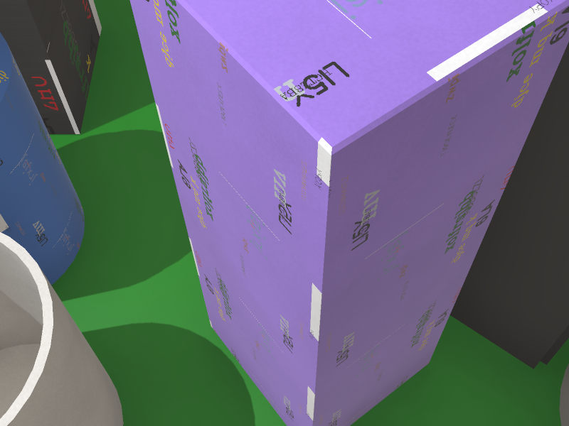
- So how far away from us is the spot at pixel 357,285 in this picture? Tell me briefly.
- About 177 mm.
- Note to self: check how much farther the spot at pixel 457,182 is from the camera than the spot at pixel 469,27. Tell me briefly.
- By about 35 mm.
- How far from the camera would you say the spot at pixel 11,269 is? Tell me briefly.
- 251 mm from the camera.
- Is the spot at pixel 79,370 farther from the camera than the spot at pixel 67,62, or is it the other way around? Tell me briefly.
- My answer is the spot at pixel 67,62.
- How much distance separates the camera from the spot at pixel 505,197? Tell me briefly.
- It's 243 mm away.
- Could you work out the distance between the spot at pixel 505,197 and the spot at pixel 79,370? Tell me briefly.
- Roughly 153 mm.
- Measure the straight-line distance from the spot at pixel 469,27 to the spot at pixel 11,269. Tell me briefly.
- ~181 mm
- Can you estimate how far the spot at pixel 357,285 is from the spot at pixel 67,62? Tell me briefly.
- Roughly 242 mm.
